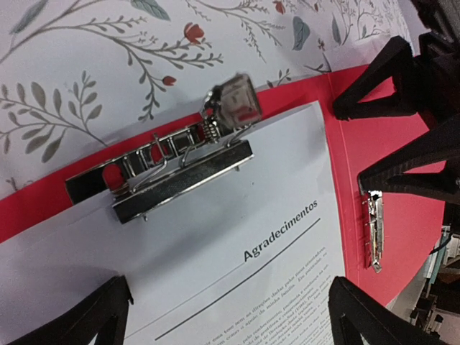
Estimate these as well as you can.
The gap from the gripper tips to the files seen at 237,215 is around 41 millimetres.
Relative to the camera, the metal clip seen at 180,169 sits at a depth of 102 millimetres.
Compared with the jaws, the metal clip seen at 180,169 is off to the left.
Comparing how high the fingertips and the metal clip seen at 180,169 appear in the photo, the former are lower.
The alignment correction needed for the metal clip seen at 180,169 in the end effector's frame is 21 millimetres to the left and 43 millimetres up.
